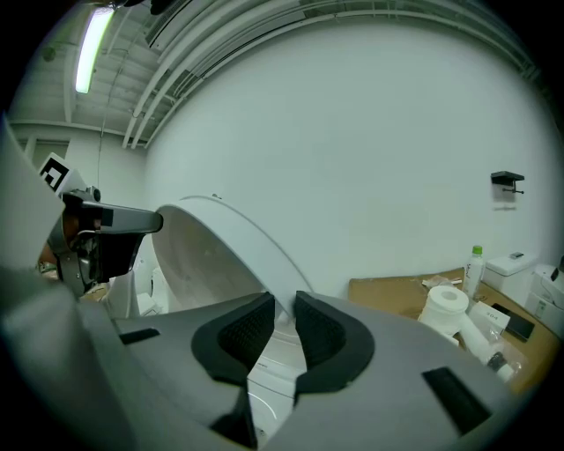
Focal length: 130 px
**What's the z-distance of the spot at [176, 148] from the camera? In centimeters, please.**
105.7

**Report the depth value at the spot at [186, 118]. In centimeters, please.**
98.9

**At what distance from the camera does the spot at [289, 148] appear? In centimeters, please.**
59.1

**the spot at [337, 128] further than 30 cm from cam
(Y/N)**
Y.

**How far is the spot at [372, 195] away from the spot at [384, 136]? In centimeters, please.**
27.3

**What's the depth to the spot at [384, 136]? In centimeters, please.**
41.7

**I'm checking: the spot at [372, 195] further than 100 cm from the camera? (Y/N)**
N.

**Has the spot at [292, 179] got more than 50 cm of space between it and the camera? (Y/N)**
Y.

